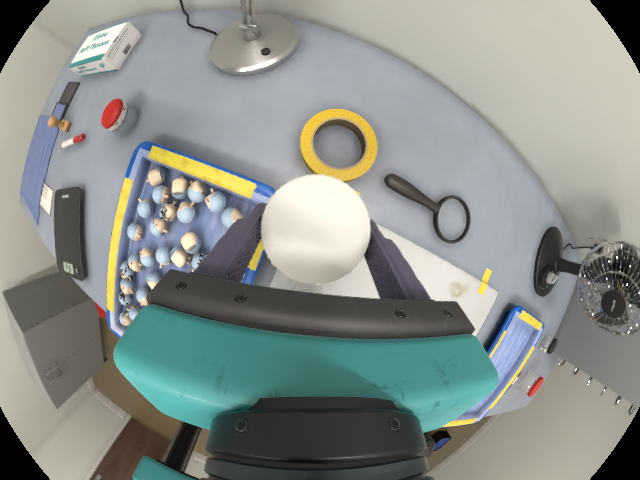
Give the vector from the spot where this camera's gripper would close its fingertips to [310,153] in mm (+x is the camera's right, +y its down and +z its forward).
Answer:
(-8, -102, 78)

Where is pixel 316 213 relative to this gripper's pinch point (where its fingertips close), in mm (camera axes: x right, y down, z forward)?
(3, -2, -44)

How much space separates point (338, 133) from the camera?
0.309 meters

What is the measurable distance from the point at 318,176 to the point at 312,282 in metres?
0.082

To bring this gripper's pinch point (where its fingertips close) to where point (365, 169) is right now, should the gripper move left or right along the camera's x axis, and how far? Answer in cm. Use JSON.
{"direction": "right", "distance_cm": 7.0}

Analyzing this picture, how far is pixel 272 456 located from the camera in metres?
0.024

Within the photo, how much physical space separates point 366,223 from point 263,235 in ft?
0.263

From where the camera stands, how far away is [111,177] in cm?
28.0

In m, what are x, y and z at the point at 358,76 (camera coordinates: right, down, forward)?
(0.066, -0.281, 0.297)

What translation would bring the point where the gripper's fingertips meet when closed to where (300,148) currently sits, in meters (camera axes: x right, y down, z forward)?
(-0.024, -0.120, 0.100)

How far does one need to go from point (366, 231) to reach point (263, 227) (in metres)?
0.080

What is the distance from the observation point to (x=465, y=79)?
26.2 centimetres

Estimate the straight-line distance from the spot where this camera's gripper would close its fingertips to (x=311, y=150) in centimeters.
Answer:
13.2

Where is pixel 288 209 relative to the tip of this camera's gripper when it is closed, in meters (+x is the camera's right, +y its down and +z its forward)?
(-0.019, -0.005, -0.046)

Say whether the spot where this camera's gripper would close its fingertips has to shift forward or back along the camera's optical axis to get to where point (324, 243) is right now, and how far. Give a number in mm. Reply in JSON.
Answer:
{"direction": "back", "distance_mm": 41}

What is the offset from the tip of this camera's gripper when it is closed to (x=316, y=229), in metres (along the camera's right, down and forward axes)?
(0.002, 0.010, -0.043)

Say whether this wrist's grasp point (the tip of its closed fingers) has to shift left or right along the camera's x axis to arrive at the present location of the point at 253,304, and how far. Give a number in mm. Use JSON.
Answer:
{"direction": "left", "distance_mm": 17}

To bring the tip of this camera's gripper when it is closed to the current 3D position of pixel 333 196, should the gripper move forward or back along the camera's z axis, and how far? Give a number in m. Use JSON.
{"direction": "back", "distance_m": 0.045}

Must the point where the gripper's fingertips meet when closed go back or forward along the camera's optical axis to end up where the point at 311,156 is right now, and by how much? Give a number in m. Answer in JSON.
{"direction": "forward", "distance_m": 0.079}

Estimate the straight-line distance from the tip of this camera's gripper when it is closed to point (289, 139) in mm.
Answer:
171
